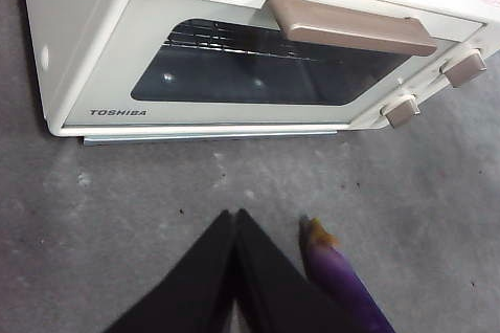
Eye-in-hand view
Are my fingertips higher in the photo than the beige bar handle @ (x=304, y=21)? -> no
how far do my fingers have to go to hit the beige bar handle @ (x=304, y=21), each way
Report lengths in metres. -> 0.037 to the right, 0.025 up, 0.151 forward
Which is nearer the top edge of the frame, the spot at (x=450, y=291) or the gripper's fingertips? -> the gripper's fingertips
